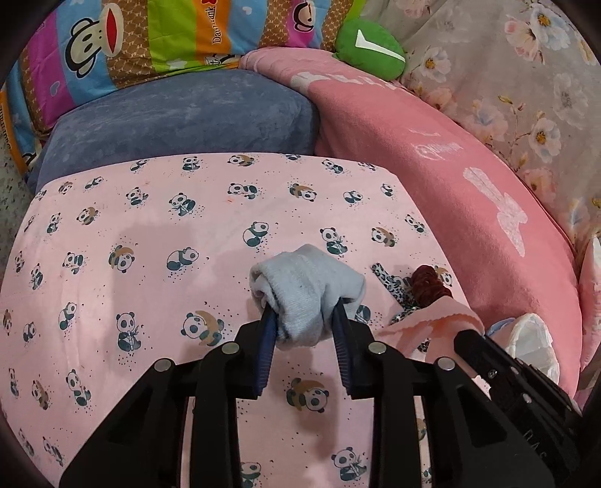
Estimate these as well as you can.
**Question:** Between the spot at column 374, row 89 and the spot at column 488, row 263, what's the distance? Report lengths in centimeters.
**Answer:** 58.3 centimeters

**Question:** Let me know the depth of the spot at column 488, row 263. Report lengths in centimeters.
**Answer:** 32.6 centimeters

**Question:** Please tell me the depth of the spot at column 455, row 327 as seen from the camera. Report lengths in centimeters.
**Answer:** 11.1 centimeters

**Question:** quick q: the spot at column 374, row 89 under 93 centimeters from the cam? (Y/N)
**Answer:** Y

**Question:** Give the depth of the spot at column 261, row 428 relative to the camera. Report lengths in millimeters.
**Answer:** 133 millimeters

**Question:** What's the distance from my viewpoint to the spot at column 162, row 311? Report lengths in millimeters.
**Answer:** 164 millimeters

